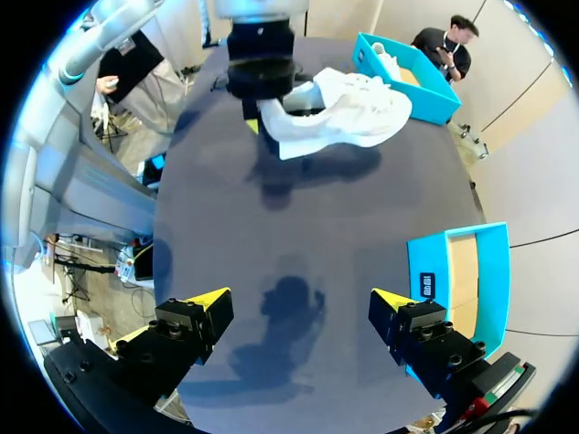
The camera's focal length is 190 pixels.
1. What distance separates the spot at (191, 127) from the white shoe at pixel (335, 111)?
46.7 centimetres
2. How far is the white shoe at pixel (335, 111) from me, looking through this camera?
24.1 centimetres
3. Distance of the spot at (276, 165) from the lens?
45.4 centimetres
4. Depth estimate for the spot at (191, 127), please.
49.7 centimetres
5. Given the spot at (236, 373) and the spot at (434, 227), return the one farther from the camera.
The spot at (434, 227)
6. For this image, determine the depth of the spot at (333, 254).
40.2 centimetres
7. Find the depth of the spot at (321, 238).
41.1 centimetres
